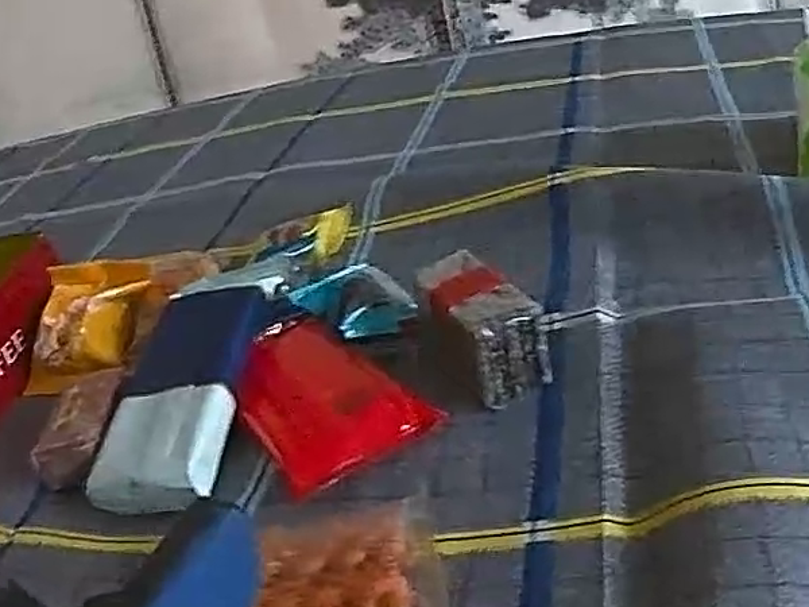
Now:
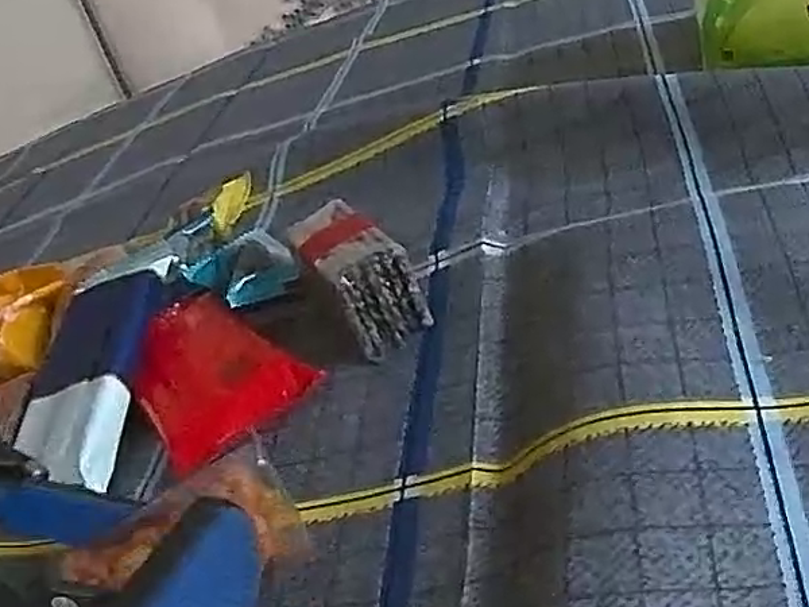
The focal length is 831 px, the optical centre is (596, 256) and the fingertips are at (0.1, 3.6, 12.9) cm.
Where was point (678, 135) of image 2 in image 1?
[781, 235]
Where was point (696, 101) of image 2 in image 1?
[800, 205]
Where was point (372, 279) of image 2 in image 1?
[508, 333]
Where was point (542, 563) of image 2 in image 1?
out of view
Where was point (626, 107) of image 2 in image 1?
[733, 200]
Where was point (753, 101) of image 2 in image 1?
out of view
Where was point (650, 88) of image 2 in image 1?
[757, 186]
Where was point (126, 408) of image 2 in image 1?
[229, 420]
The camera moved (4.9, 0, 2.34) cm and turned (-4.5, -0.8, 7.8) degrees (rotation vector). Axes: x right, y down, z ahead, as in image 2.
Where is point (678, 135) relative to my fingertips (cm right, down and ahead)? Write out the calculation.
In image 1: (781, 235)
Lens distortion: small
Without the rotation = (781, 235) rotated by (4.5, 0.8, -7.8) degrees = (785, 143)
Disparity in x = 785 - 678 = 107 px
Pixels from centre = 785 - 596 = 189 px
Depth = (focal length * move right - pixels from centre * move ahead) / disparity = (831 * 4.9 - 189 * 2.34) / 107 = (4071.9 - 442.26) / 107 = 3629.64 / 107 = 33.9 cm
Right of the camera = (x - centre x) * depth / focal length = (678 - 596) * 33.9 / 831 = 3.3 cm
Down from the camera = (y - centre y) * depth / focal length = (135 - 256) * 33.9 / 831 = -4.9 cm
From the fingertips = (right, down, depth) - fingertips = (3.3, -4.9, 33.9) - (0.1, 3.6, 12.9) = (3.2, -8.5, 21.0) cm
Between the fingers? no
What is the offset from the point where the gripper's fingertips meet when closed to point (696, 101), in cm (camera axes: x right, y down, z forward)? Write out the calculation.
In image 1: (800, 205)
Lens distortion: small
Without the rotation = (800, 205) rotated by (4.5, 0.8, -7.8) degrees = (801, 110)
Disparity in x = 801 - 696 = 105 px
Pixels from centre = 801 - 596 = 205 px
Depth = (focal length * move right - pixels from centre * move ahead) / disparity = (831 * 4.9 - 205 * 2.34) / 105 = (4071.9 - 479.7) / 105 = 3592.2 / 105 = 34.2 cm
Right of the camera = (x - centre x) * depth / focal length = (696 - 596) * 34.2 / 831 = 4.1 cm
Down from the camera = (y - centre y) * depth / focal length = (101 - 256) * 34.2 / 831 = -6.4 cm
From the fingertips = (right, down, depth) - fingertips = (4.1, -6.4, 34.2) - (0.1, 3.6, 12.9) = (4.0, -10.0, 21.3) cm
Between the fingers? no
